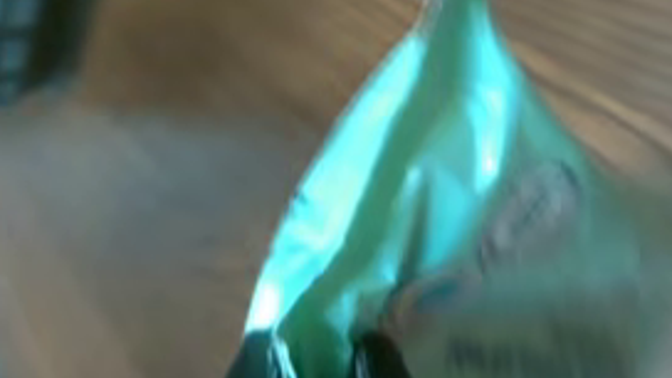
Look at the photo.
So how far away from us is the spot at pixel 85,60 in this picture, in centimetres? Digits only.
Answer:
54.0
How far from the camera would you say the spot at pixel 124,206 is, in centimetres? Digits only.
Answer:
50.4
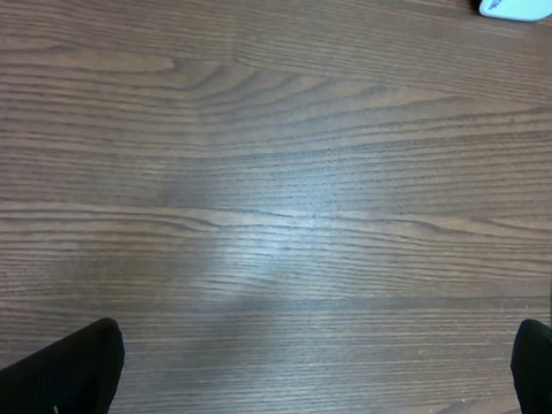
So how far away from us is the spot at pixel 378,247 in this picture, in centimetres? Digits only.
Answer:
31.5
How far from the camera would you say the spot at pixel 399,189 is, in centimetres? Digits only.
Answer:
32.4
